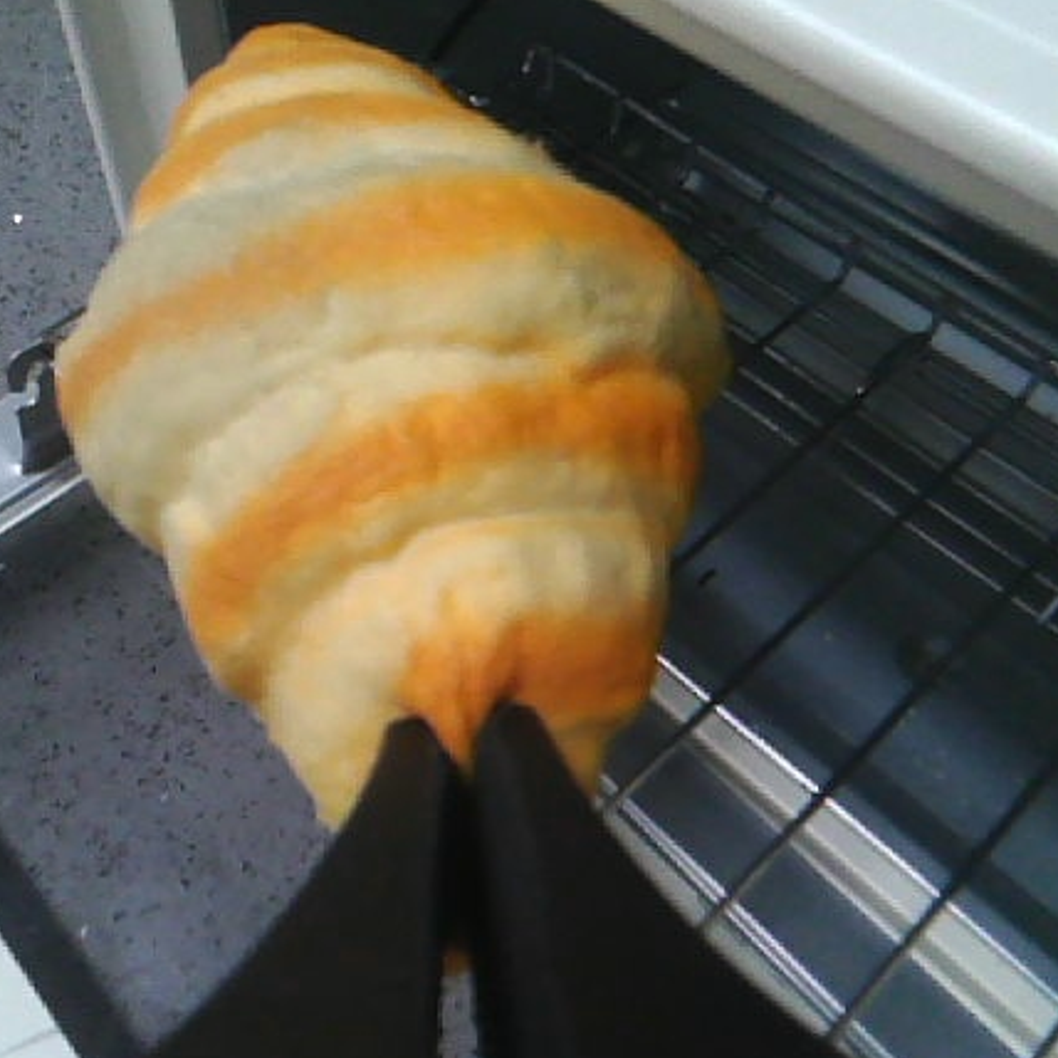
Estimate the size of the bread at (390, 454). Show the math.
Physical size: about 6.8 cm
Endpoints: (91, 305), (663, 591)
Size in the image = sqrt((663 - 91)^2 + (591 - 305)^2) = 640 px
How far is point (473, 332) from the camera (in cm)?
11.7
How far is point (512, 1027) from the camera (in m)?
0.071
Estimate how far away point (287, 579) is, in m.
0.114
